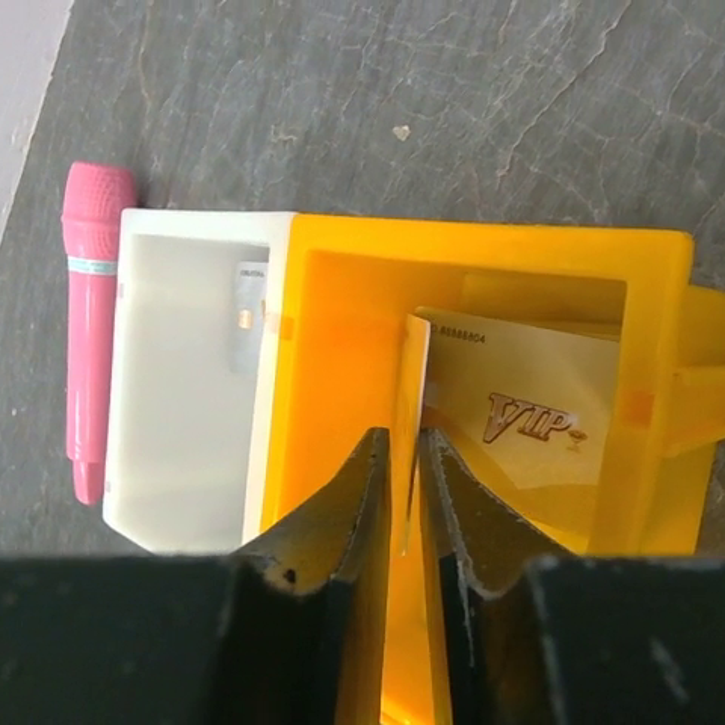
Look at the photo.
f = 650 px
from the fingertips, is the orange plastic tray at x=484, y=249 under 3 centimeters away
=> No.
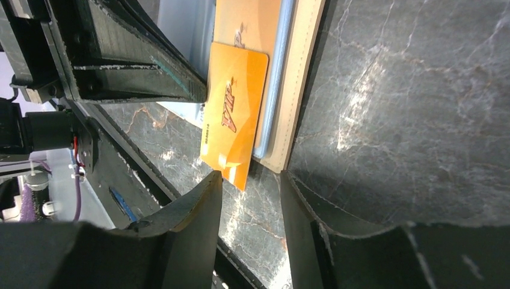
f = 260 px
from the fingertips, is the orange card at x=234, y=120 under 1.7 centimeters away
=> No.
